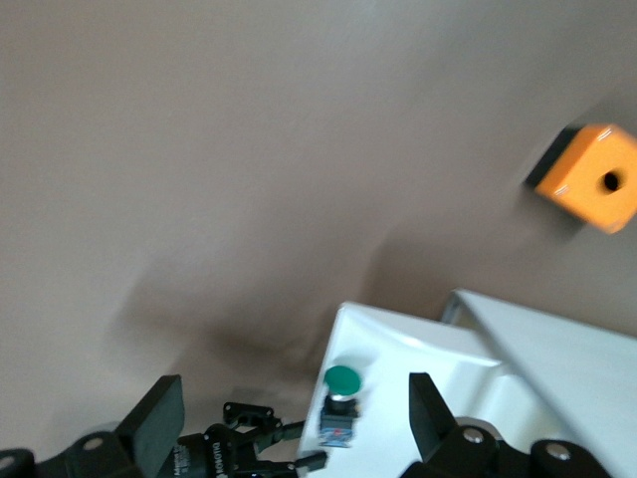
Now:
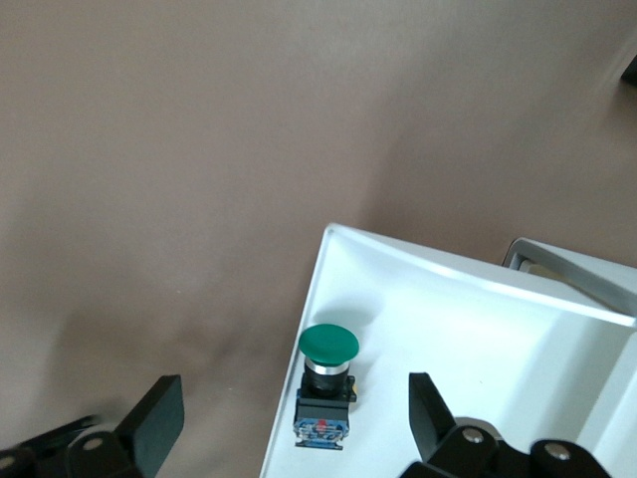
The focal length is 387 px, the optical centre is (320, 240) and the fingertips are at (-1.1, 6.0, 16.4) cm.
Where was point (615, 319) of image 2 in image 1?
[491, 363]
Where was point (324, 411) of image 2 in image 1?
[339, 423]
